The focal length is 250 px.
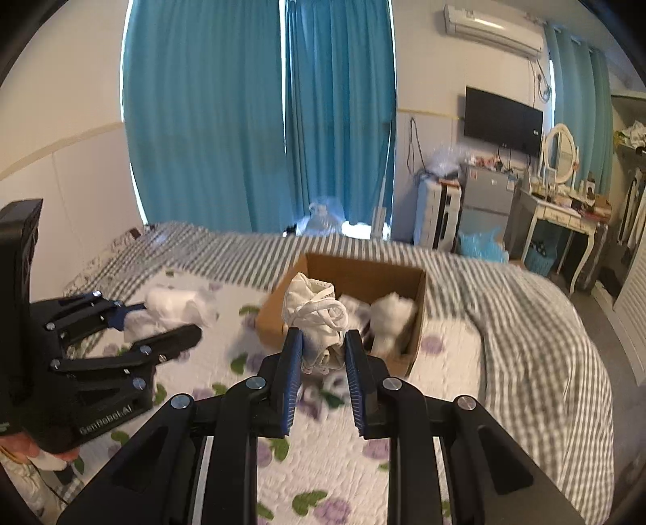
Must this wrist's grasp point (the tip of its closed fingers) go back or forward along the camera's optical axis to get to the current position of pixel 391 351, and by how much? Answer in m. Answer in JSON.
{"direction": "forward", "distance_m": 0.199}

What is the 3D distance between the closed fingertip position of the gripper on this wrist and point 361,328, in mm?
252

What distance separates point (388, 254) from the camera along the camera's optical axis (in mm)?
595

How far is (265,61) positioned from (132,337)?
207.1 cm

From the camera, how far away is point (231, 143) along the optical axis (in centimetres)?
133.0

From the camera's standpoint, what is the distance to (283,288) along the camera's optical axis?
391 mm

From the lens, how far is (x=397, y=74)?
1459 millimetres

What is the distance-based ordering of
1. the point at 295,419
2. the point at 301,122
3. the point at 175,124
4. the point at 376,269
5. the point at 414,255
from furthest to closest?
the point at 301,122 > the point at 175,124 > the point at 414,255 > the point at 376,269 > the point at 295,419

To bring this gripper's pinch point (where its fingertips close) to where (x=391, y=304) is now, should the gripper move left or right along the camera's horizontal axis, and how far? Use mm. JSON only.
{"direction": "right", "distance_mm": 97}

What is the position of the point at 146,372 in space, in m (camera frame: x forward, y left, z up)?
(0.099, 0.093, -0.053)

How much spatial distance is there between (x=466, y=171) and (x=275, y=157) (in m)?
1.45

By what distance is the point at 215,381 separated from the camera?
362mm

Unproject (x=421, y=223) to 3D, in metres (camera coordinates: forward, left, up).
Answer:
(1.696, -0.718, 0.346)

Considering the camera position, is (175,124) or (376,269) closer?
(376,269)

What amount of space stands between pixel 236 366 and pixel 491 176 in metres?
1.79

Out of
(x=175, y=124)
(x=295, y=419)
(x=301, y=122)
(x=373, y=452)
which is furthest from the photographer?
(x=301, y=122)

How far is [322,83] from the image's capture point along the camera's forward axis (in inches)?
66.74

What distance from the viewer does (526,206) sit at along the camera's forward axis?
139.4 centimetres

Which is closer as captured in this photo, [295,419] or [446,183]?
[295,419]

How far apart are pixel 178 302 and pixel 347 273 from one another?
0.33 m

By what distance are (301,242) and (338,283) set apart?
242 mm

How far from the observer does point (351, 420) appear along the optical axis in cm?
30.6

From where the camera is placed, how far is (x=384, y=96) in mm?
1645

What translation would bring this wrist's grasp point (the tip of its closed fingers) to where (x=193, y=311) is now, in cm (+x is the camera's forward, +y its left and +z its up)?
(1.9, 8.7, 1.0)

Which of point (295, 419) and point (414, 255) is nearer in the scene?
point (295, 419)

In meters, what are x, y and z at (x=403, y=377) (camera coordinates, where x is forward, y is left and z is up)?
(0.279, -0.100, -0.132)

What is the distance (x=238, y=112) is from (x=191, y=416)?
169.2cm
